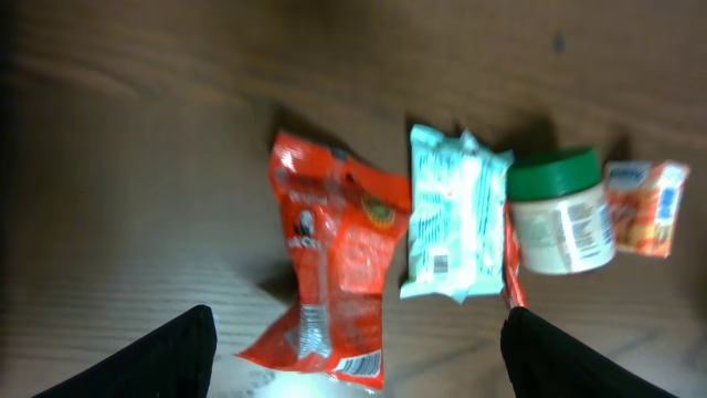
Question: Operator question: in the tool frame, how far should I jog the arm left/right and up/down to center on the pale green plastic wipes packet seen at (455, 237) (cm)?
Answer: Right 7.4 cm / down 6.9 cm.

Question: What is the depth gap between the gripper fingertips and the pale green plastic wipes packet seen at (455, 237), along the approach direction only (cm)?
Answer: 15.6 cm.

